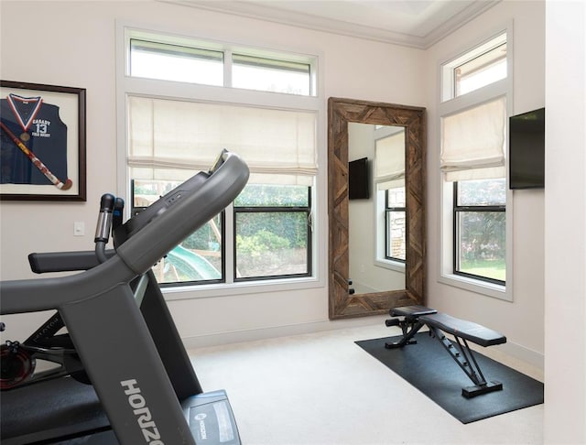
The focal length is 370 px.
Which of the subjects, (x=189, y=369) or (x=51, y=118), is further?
(x=51, y=118)

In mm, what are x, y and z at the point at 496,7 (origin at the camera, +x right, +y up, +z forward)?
(1812, 1910, 3273)

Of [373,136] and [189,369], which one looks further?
[373,136]

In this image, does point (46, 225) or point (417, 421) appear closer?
point (417, 421)

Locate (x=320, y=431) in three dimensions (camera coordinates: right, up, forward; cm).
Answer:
(16, -119, 210)

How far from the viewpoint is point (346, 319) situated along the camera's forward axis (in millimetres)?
3914

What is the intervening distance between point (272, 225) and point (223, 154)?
99.0 inches

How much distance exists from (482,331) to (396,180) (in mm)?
1964

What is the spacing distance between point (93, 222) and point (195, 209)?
2.48 meters

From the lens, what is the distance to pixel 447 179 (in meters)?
3.88

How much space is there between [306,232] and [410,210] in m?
1.22

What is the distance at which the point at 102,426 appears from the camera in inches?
78.4

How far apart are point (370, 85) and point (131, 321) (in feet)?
11.9

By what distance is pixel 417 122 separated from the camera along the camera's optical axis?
4121mm

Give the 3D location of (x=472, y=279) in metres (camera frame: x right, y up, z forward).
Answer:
(1.79, -0.57, 3.69)

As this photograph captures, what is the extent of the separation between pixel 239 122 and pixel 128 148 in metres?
1.02

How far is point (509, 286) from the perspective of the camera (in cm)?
319

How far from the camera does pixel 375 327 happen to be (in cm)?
394

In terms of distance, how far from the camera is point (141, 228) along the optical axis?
1059 mm

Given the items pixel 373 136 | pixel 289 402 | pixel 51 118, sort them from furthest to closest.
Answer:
pixel 373 136, pixel 51 118, pixel 289 402

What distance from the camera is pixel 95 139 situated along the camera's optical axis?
3104mm

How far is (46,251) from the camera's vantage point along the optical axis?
117 inches

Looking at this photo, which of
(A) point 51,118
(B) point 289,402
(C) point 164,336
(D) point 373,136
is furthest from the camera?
(D) point 373,136
